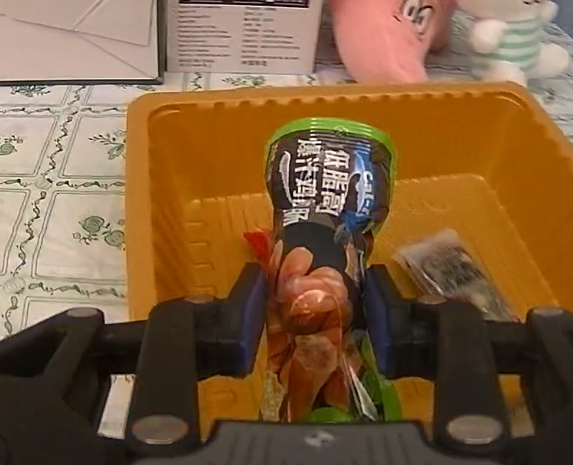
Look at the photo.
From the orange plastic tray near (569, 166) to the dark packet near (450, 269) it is 11 centimeters.
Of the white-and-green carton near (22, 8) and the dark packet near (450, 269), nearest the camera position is the dark packet.
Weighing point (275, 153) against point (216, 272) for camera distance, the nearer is point (275, 153).
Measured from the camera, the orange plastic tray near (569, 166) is 30 centimeters away.
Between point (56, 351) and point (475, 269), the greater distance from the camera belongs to point (475, 269).
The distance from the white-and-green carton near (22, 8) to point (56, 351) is 39 centimeters.
